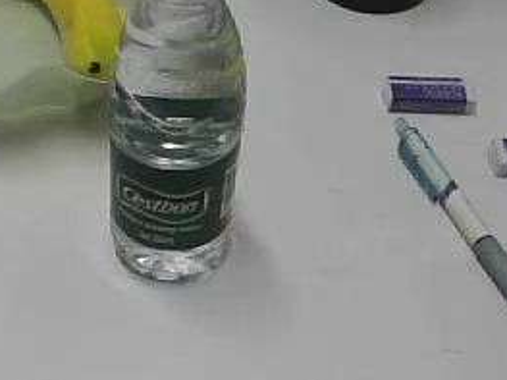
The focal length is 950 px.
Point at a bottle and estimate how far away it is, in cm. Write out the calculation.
Location: (174, 107)
Edge pixels: (113, 94), (245, 106)
Span in the image = √((245 − 113)² + (106 − 94)²) = 133 px
Real span ≈ 5.5 cm
Distance from the camera = focal length × real span / span in the image = 950 × 5.5 / 133 = 39.3 cm
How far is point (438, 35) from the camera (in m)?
0.590
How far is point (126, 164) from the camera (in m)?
0.408
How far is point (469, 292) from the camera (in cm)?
45.3
